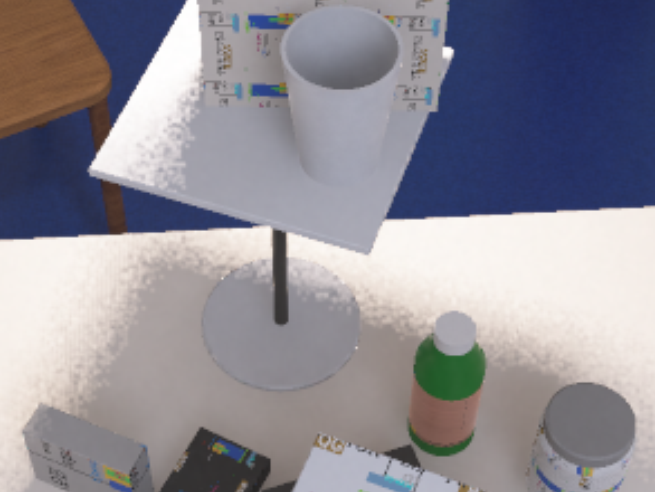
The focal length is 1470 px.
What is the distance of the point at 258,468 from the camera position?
111.6 cm

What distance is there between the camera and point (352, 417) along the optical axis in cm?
116.8

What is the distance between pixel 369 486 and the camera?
795 millimetres

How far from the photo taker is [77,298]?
48.56 inches

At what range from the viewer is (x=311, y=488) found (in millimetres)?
794
